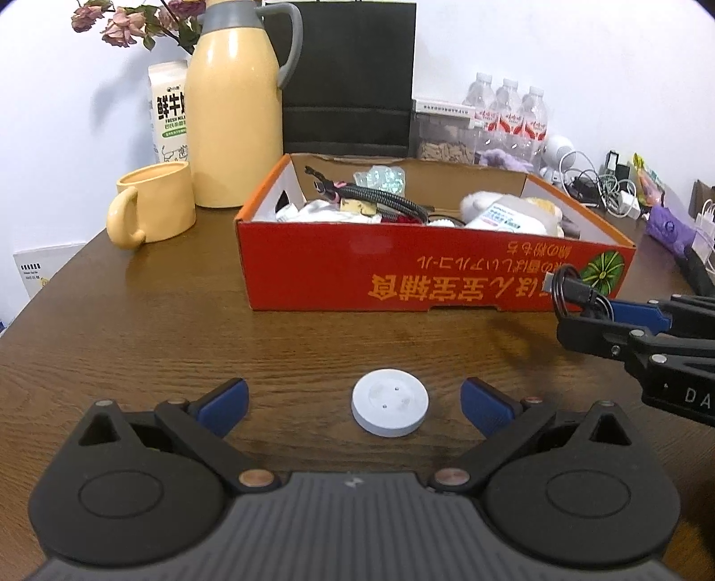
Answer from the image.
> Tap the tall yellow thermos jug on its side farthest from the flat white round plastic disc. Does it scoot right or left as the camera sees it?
Right.
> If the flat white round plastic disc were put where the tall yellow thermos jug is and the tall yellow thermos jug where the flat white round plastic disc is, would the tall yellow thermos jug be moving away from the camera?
No.
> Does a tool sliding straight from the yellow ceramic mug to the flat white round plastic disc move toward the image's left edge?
No.
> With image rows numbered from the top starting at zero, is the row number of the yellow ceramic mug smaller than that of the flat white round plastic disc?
Yes.
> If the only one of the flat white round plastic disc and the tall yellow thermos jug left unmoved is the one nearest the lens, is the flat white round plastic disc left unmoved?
Yes.
